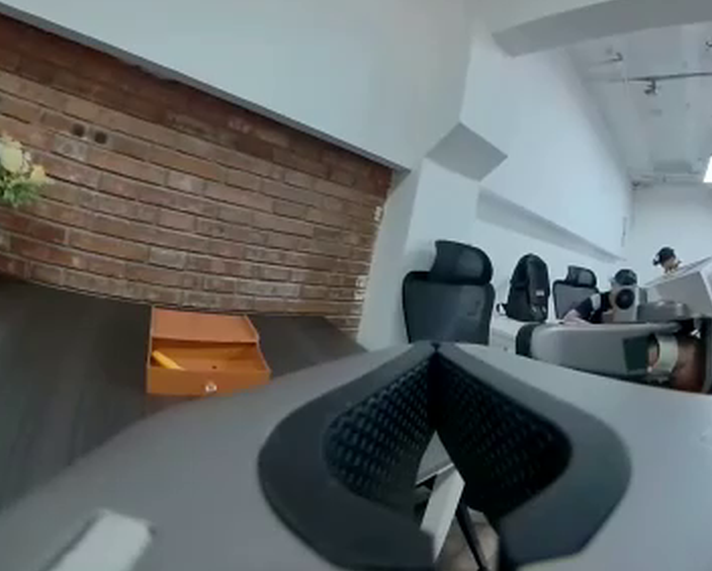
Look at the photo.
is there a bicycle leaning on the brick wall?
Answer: no, there's no bicycle against the wall.
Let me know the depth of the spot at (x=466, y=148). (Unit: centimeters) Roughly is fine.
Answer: 111
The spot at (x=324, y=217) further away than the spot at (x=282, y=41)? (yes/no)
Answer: Yes
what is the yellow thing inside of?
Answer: the open orange drawer box
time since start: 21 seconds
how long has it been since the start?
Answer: 21 seconds
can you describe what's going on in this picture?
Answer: it's a tilted wide view of an office with dark gripper jaws in front, an open orange drawer box on a desk by a brick wall, and black chairs and people further back.
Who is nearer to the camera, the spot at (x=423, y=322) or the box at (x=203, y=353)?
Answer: box at (x=203, y=353)
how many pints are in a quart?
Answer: 2 pints
